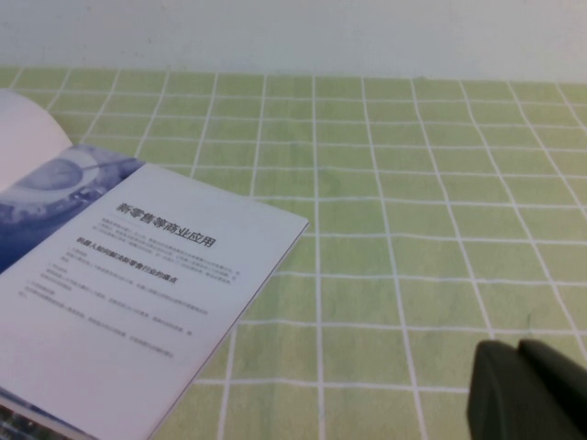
At what distance from the camera does the surface at 491,148 appear?
A) 803 millimetres B) 473 millimetres C) 278 millimetres
B) 473 millimetres
Given the surface at 49,176 and the surface at 483,379, return the one closer to the camera.
A) the surface at 483,379 B) the surface at 49,176
A) the surface at 483,379
Estimate the real-world distance between the surface at 177,85 and the surface at 483,379.
A) 1001 millimetres B) 2034 millimetres C) 4133 millimetres D) 493 millimetres
D) 493 millimetres
